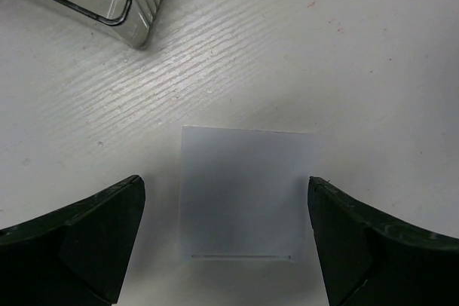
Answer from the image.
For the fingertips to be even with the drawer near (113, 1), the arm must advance 7.6 cm.
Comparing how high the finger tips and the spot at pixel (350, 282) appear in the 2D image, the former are higher.
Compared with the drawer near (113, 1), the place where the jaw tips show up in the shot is lower.
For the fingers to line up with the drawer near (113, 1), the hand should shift 5.9 cm left.
